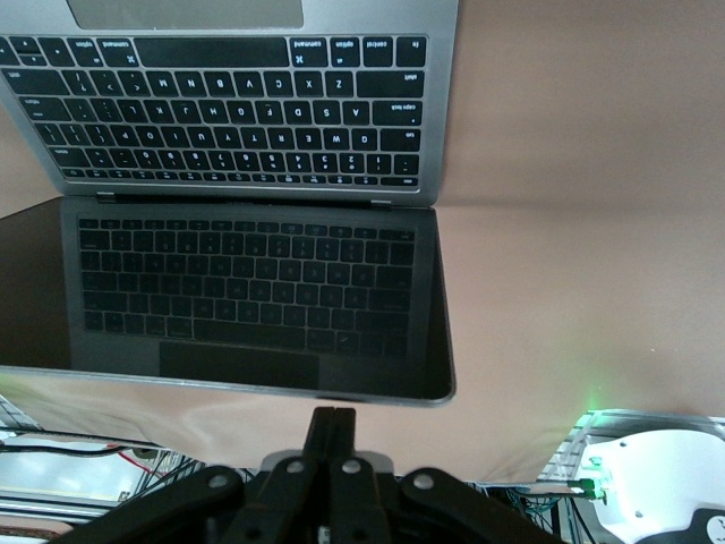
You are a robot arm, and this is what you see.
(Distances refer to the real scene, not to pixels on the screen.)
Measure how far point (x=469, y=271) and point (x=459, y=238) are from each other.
3.8cm

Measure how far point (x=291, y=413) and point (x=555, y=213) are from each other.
42.4cm

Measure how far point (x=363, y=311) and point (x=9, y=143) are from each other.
30.9cm

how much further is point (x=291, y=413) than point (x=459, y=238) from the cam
23.4cm

